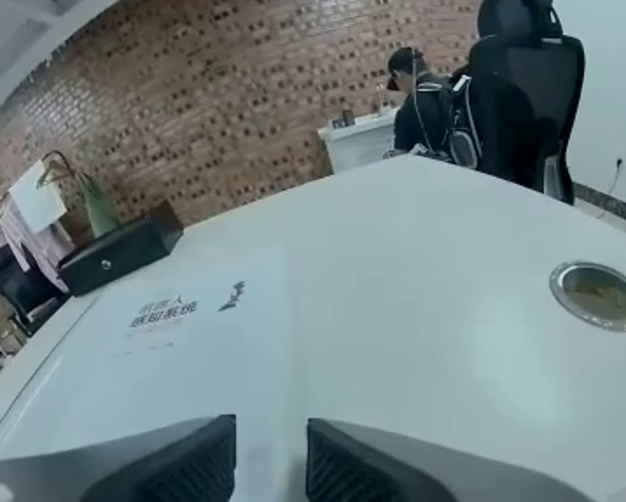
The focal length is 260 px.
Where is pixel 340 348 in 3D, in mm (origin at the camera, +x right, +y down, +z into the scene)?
(16, 55, 143)

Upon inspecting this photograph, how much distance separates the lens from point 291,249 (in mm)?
287

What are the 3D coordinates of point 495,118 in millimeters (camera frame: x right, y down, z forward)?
(532, -392, 674)

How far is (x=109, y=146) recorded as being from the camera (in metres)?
1.76

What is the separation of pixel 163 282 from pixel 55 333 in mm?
220

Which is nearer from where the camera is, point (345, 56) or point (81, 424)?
point (81, 424)

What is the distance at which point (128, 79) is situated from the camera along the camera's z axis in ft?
5.21

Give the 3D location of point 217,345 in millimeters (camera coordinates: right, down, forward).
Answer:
(-67, 67, 171)

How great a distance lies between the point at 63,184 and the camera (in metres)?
1.77

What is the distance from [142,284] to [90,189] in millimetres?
1902

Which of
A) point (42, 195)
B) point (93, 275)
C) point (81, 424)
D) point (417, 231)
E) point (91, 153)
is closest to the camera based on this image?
point (81, 424)

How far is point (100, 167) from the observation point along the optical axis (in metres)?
1.81

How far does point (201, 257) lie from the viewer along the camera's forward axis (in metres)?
0.35

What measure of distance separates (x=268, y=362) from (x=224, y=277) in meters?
0.15

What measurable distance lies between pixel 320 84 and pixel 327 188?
1753mm

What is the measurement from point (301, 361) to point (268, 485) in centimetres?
6.9

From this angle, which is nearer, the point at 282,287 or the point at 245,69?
the point at 282,287

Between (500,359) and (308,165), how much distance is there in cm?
209.9

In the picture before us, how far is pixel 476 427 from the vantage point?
85mm

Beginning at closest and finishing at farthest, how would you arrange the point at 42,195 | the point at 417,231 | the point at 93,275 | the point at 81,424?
1. the point at 81,424
2. the point at 417,231
3. the point at 93,275
4. the point at 42,195

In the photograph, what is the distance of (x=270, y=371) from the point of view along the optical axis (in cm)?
13.9

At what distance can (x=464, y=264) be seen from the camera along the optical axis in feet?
0.60

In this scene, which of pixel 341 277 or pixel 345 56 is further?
pixel 345 56
